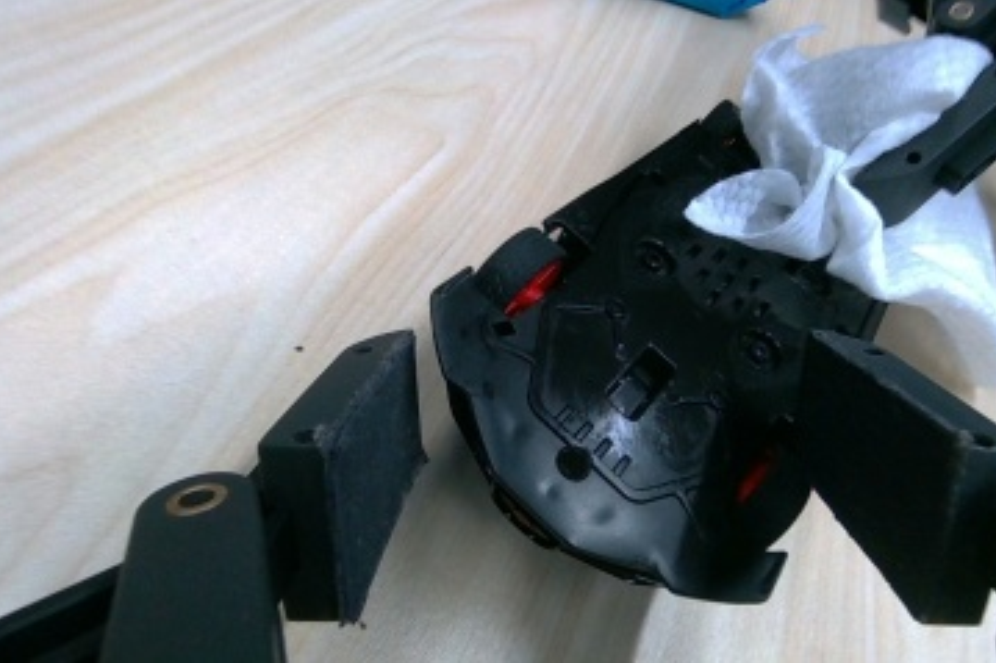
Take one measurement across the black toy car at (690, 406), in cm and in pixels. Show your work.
True size ≈ 6.3 cm
Opposite edges: (561, 211), (778, 537)
Apparent size = √((778 − 561)² + (537 − 211)²) = 392 px
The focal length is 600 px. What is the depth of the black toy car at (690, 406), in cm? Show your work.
Distance from the camera = focal length × true size ÷ apparent size = 600 × 6.3 ÷ 392 = 9.6 cm
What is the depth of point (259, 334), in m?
0.120
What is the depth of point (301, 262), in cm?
13.2
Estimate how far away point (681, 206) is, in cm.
11.6
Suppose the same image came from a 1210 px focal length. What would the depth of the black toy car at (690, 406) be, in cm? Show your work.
Distance from the camera = focal length × true size ÷ apparent size = 1210 × 6.3 ÷ 392 = 19.4 cm
